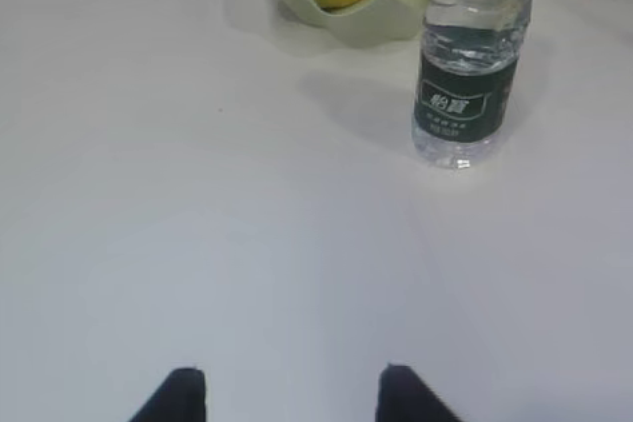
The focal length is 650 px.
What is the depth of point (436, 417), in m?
0.097
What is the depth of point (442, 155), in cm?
44.8
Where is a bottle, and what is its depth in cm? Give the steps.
Position in the image: (478, 12)
Edges: (422, 39), (516, 64)
Apparent span = sqrt((516 - 422)^2 + (64 - 39)^2) = 97 px
Real span ≈ 5.8 cm
Depth = focal length * real span / apparent span = 650 * 5.8 / 97 = 38.9 cm
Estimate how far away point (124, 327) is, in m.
0.393
